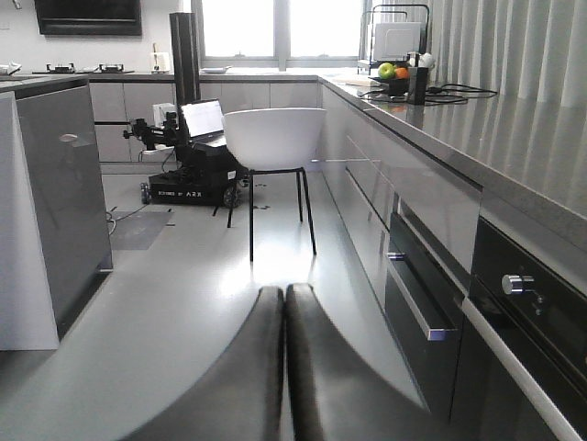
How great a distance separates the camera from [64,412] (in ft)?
4.42

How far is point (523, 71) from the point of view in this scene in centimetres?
188.6

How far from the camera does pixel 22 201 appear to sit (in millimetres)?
1477

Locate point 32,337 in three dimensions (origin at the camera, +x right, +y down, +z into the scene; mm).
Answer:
(-902, 489, 1641)

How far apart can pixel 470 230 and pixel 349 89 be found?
1.67 metres

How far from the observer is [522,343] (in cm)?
72.7

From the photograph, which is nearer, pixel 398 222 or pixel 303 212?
pixel 398 222

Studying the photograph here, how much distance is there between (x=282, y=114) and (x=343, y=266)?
2.687 ft

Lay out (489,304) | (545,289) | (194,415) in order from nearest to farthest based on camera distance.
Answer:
(194,415) < (545,289) < (489,304)

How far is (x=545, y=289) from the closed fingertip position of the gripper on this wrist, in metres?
0.67

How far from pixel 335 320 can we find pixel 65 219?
1117 mm

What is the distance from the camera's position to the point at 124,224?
2.86 m

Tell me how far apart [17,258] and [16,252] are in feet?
0.08

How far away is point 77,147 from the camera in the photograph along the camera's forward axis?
185.4 centimetres

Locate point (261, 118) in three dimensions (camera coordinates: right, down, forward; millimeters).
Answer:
(-108, -406, 2238)

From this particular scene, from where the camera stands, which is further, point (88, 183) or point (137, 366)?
point (88, 183)

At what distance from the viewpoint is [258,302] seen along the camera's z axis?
103 millimetres

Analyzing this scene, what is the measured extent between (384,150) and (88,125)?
1.26m

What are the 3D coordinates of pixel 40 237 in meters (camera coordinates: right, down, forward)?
(-0.827, 0.123, 1.555)

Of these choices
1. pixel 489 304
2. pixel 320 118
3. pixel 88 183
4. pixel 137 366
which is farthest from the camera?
pixel 320 118

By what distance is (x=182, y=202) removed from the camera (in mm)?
3240

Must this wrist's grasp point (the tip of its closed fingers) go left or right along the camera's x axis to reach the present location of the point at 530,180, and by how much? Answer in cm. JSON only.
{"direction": "right", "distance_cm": 39.4}

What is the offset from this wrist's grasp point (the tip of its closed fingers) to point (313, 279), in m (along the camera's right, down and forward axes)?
(0.140, 0.343, 2.032)

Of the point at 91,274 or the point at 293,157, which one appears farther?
the point at 293,157

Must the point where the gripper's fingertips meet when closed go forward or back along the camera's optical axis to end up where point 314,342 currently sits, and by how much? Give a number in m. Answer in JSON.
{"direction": "back", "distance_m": 0.034}

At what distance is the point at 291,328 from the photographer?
0.314 ft

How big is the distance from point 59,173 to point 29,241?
297mm
